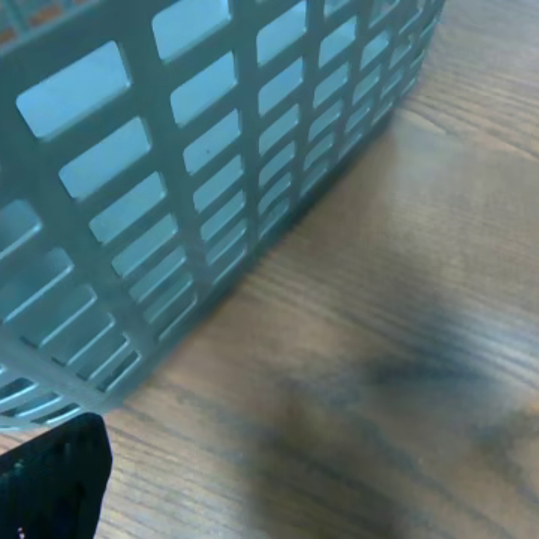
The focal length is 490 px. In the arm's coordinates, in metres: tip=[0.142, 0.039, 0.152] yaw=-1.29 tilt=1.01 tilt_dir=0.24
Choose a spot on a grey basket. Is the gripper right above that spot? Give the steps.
Grey basket: pixel (101, 246)
Where the gripper would land: (315, 514)
Error right in the picture ≈ -0.071 m
Error up in the picture ≈ 0.061 m
Picture right, in the arm's axes = (cos(yaw), sin(yaw)) = (cos(-1.29), sin(-1.29)) = (0.277, -0.961)
Picture up, in the arm's axes = (-sin(yaw), cos(yaw)) = (0.961, 0.277)
Move = error right · picture right + error up · picture up = -0.071 · (0.277, -0.961) + 0.061 · (0.961, 0.277) = (0.039, 0.085) m
Target = tip + move = (0.142, 0.039) + (0.039, 0.085) = (0.181, 0.124) m
Distance to move = √(0.039² + 0.085²) = 0.094 m
Lined up (within 0.02 m)? 0.094 ≥ 0.02, so no
